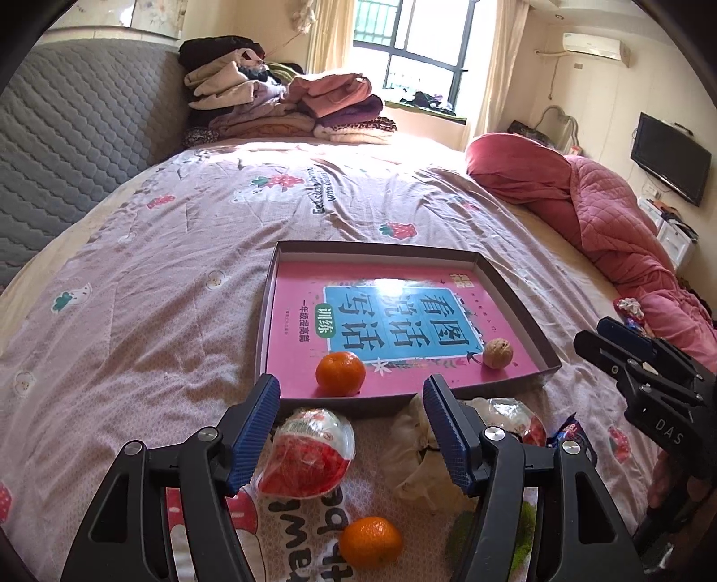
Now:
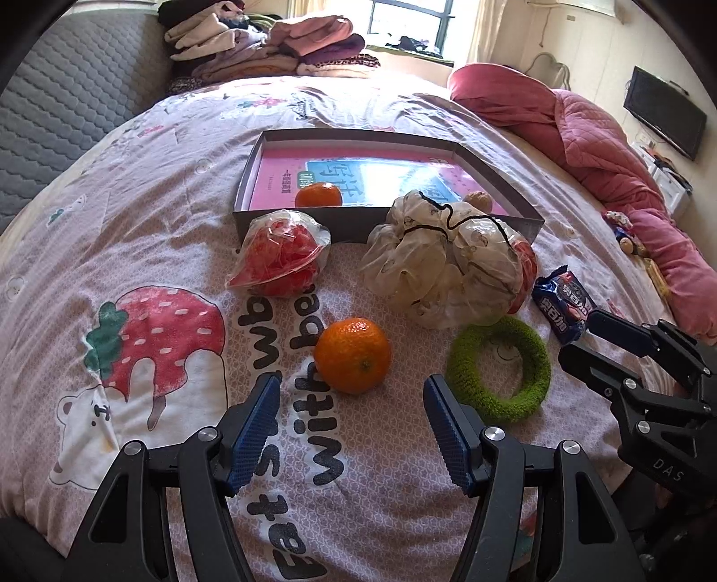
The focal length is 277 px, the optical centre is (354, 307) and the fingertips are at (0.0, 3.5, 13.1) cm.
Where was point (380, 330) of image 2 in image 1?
[395, 531]
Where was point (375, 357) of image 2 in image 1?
[390, 552]
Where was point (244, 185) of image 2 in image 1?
[262, 330]
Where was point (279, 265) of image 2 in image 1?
[310, 487]
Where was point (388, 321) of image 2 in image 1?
[402, 513]
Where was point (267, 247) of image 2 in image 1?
[298, 473]
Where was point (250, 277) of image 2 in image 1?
[282, 491]
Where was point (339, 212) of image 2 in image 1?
[361, 401]
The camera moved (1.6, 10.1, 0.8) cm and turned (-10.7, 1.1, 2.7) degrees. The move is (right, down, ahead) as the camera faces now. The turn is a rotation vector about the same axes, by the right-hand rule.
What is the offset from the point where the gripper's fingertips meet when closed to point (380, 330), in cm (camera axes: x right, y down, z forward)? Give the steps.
In image 1: (395, 531)
Lens distortion: too large to triangulate
Depth by eye ≈ 14.8 cm
Right of the camera = (x − centre x) × depth / focal length = (380 − 354) × 14.8 / 277 = 1.4 cm
Down from the camera = (y − centre y) × depth / focal length = (330 − 307) × 14.8 / 277 = 1.2 cm
From the fingertips = (right, down, depth) − fingertips = (1.4, 1.2, 14.8) − (0.0, 3.5, 13.1) = (1.4, -2.3, 1.7) cm
Is that point where the fingertips would close? no
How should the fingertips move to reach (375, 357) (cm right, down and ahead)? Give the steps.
In image 1: (390, 552)
Lens distortion: too large to triangulate
Depth by eye ≈ 13.9 cm
Right of the camera = (x − centre x) × depth / focal length = (375 − 354) × 13.9 / 277 = 1.1 cm
Down from the camera = (y − centre y) × depth / focal length = (357 − 307) × 13.9 / 277 = 2.5 cm
From the fingertips = (right, down, depth) − fingertips = (1.1, 2.5, 13.9) − (0.0, 3.5, 13.1) = (1.1, -1.0, 0.8) cm
Is that point where the fingertips would close? maybe
